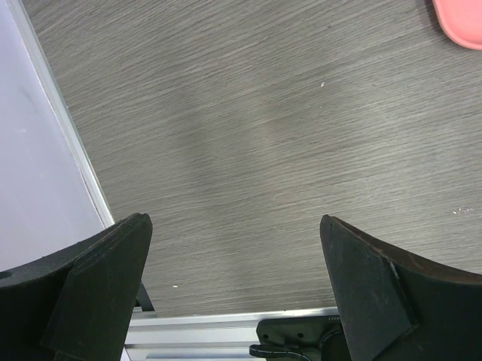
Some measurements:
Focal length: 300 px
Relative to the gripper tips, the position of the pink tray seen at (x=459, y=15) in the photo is higher.
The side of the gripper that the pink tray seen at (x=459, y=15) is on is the right.
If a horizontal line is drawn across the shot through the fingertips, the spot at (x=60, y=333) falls below it.
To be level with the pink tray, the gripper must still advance 13.5cm.
